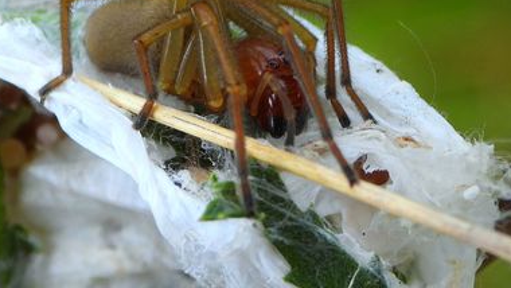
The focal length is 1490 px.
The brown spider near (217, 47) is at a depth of 7.8 cm.
